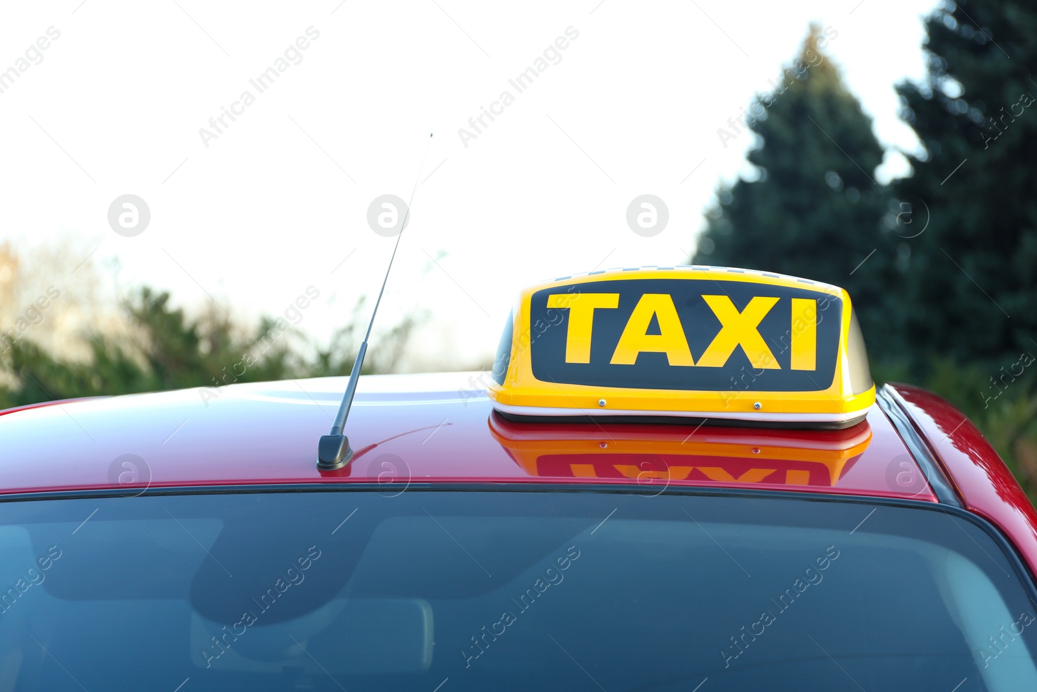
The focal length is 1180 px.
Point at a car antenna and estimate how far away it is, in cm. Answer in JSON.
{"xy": [336, 439], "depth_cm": 112.7}
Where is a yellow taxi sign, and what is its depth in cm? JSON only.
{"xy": [684, 347], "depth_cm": 121.5}
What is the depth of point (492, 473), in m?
1.102
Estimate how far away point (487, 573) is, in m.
1.121
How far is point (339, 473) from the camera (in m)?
1.117
